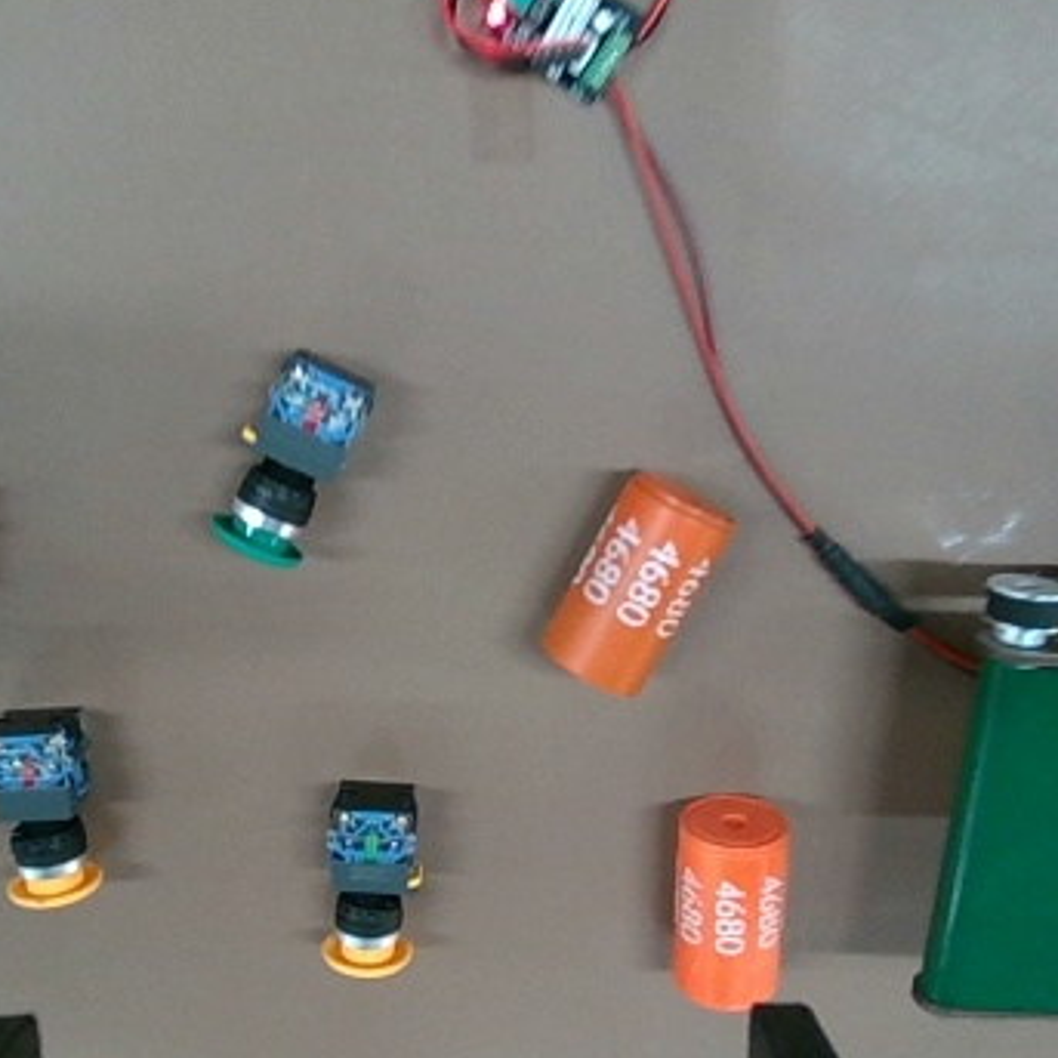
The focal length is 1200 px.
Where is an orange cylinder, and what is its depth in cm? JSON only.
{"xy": [664, 538], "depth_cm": 44.5}
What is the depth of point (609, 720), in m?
0.513
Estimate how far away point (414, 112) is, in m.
0.435
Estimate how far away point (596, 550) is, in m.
0.463
